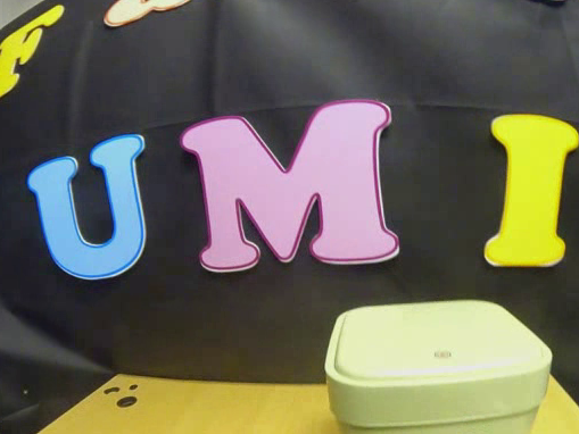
In camera coordinates, the point at (396, 42) has a depth of 21 inches.
The point at (486, 433) lies at a distance from the point at (496, 97) of about 22 inches.
Looking through the camera, the pale green garbage bin seen at (430, 415) is about 9 inches away.
